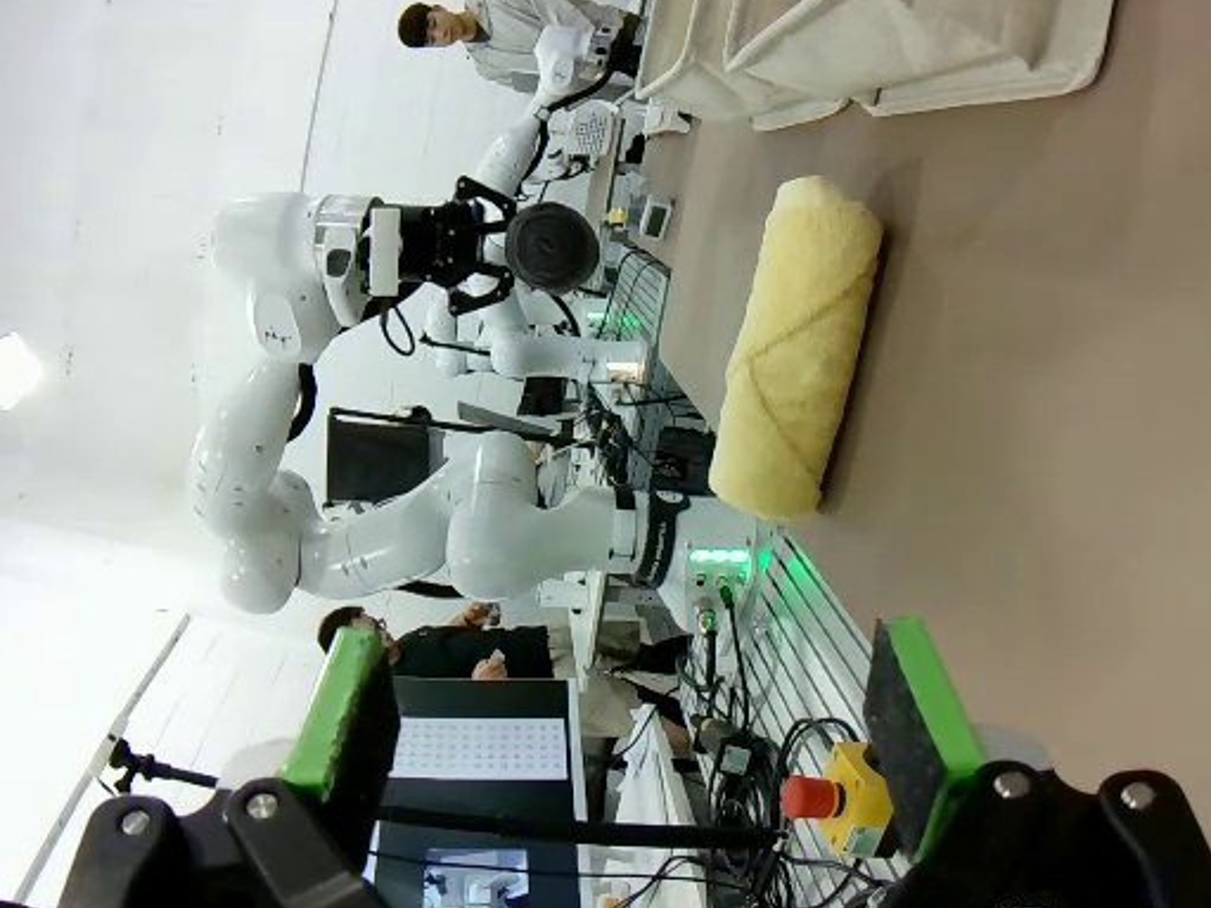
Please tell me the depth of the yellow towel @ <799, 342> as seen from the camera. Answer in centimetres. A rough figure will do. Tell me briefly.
The distance from the camera to the yellow towel @ <799, 342> is 54 centimetres.
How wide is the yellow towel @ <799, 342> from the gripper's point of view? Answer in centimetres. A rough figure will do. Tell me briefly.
Edge to edge, the yellow towel @ <799, 342> spans 8 centimetres.
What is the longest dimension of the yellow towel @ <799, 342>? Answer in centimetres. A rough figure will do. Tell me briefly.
From one end to the other, the yellow towel @ <799, 342> is roughly 23 centimetres.
